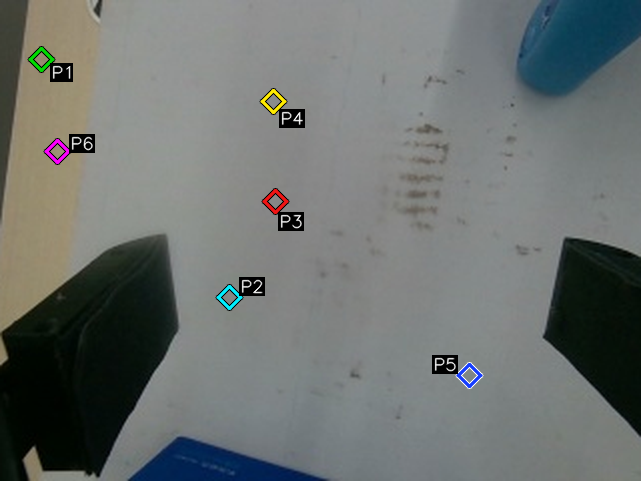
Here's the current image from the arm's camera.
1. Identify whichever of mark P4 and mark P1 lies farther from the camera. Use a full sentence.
Comparing mark P1 and mark P4, the more distant object is mark P1.
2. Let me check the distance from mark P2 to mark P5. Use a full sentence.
The distance of mark P2 from mark P5 is about 18.2 centimetres.
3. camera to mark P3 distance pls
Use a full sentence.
From where the picture was taken, mark P3 is about 32.1 centimetres away.
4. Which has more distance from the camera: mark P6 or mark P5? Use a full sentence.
Out of mark P5 and mark P6, the one further from the camera is mark P6.
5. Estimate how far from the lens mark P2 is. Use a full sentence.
The range from the camera to mark P2 is 33.0 centimetres.
